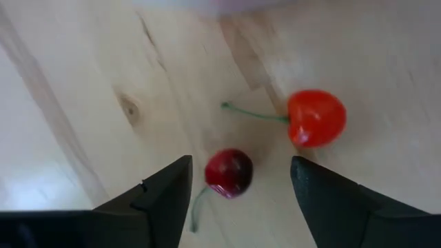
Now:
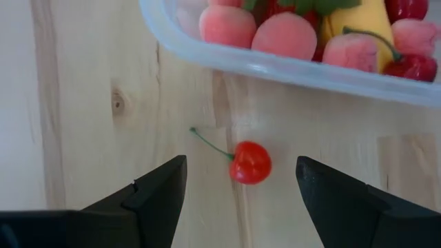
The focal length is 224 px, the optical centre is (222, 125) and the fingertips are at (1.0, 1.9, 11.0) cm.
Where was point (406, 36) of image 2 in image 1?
out of view
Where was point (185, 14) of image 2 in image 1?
out of view
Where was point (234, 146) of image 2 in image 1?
[284, 105]
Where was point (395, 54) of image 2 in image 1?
out of view
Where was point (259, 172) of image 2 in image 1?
[331, 125]
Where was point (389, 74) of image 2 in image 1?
out of view
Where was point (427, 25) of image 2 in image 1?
out of view
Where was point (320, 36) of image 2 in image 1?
out of view
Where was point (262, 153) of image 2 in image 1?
[326, 100]
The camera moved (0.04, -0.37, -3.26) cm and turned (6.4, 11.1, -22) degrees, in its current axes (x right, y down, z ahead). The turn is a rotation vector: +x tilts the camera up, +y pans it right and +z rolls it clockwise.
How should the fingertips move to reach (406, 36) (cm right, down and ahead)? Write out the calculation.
Same point in image 1: out of view, so can't triangulate
Estimated depth ~ 12.5 cm
Right of the camera ~ 10.4 cm
Down from the camera ~ -5.1 cm
Offset = (right, down, depth) - fingertips = (10.4, -5.1, 12.5) - (1.0, 1.9, 11.0) = (9.4, -7.0, 1.5) cm
Between the fingers? no
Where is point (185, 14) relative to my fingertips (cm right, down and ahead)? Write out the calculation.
Same point in image 1: out of view, so can't triangulate
Estimated depth ~ 14.6 cm
Right of the camera = (x - centre x) * depth / focal length = (185 - 222) * 14.6 / 224 = -2.4 cm
Down from the camera = (y - centre y) * depth / focal length = (14 - 125) * 14.6 / 224 = -7.2 cm
Offset = (right, down, depth) - fingertips = (-2.4, -7.2, 14.6) - (1.0, 1.9, 11.0) = (-3.4, -9.1, 3.6) cm
Between the fingers? no
